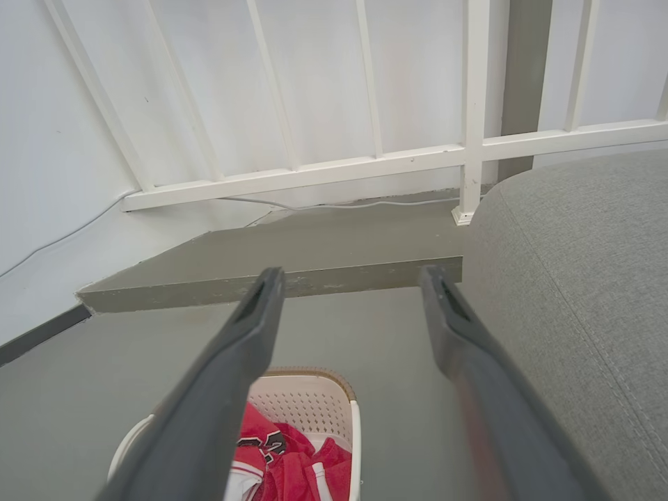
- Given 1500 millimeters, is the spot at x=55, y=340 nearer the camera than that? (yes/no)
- yes
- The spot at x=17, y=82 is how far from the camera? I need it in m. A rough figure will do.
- roughly 0.66 meters
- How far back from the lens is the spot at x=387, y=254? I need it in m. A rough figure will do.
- roughly 0.75 meters
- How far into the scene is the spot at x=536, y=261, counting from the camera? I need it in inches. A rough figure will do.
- roughly 12 inches
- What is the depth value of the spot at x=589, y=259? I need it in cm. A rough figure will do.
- roughly 27 centimeters
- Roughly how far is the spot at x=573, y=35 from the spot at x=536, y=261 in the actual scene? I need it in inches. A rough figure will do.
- roughly 29 inches
